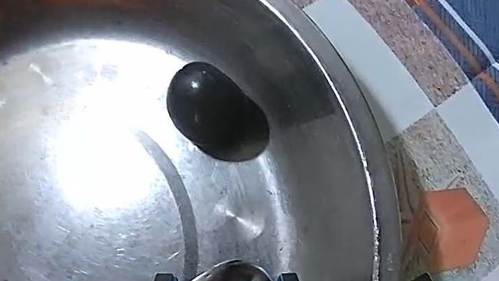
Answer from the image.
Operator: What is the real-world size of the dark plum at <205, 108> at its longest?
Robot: 4.0cm
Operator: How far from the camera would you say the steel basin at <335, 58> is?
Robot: 12.0cm
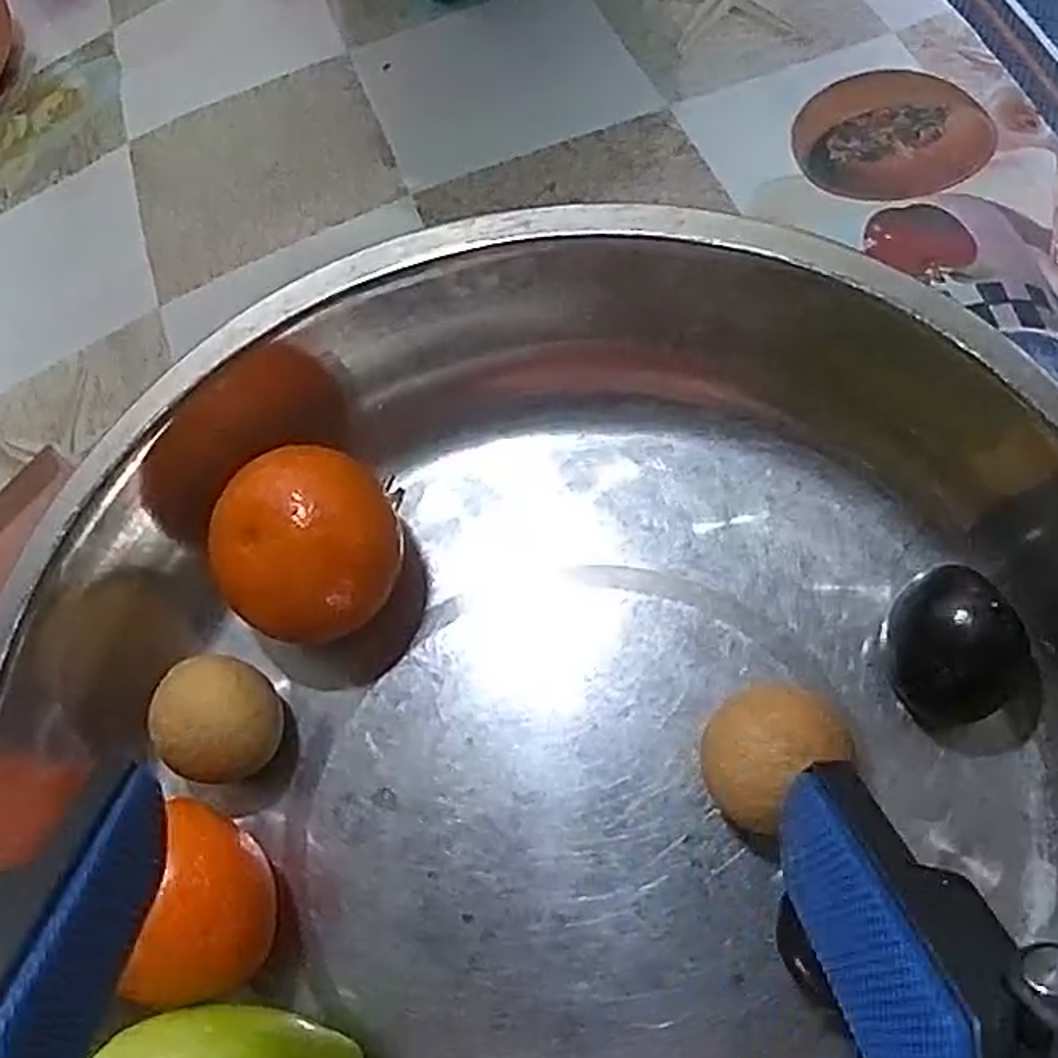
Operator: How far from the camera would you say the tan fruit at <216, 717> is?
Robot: 17.4cm
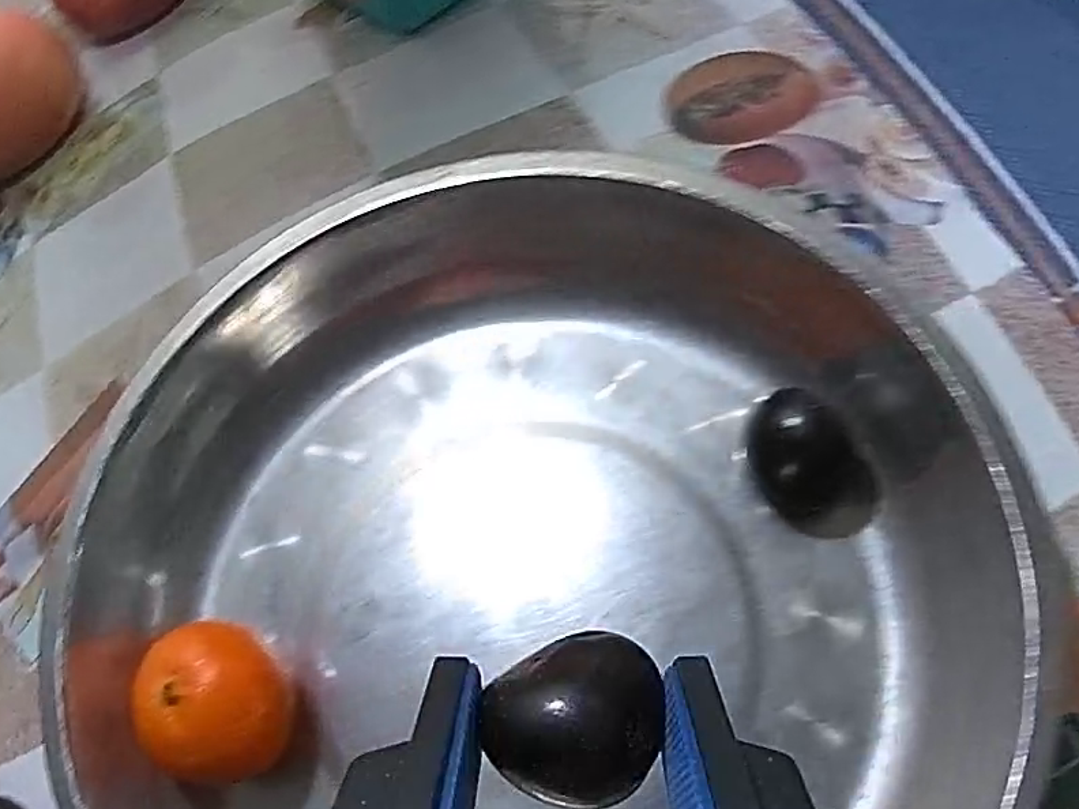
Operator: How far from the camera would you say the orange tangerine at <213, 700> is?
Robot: 16.8cm
